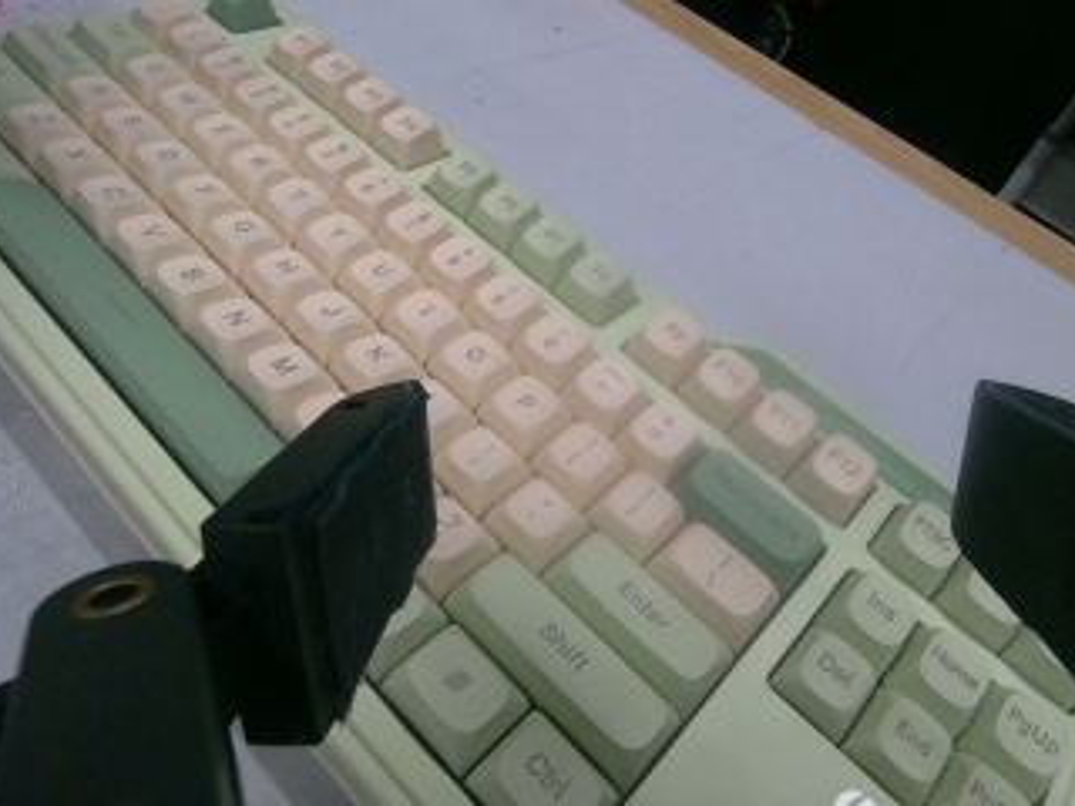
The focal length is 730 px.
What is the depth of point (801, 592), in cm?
17.0
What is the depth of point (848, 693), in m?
0.151
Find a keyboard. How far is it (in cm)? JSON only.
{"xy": [700, 626], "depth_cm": 15.3}
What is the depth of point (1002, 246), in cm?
37.5
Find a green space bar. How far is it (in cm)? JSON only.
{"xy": [206, 424], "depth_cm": 15.6}
